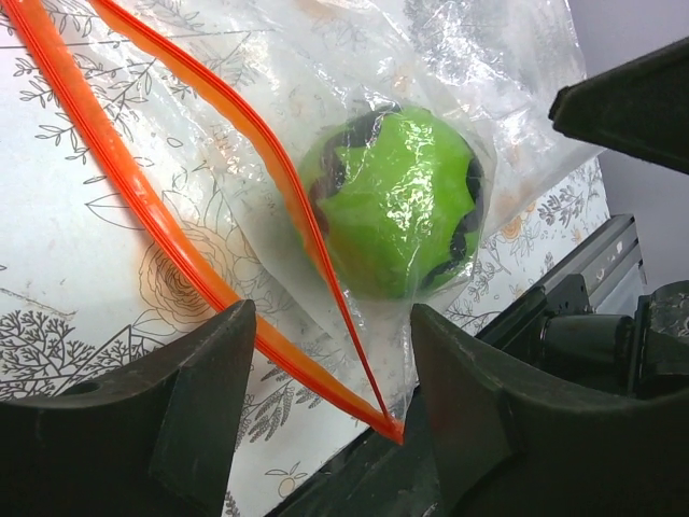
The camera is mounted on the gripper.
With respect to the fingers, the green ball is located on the right.
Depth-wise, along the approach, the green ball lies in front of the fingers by 3 centimeters.
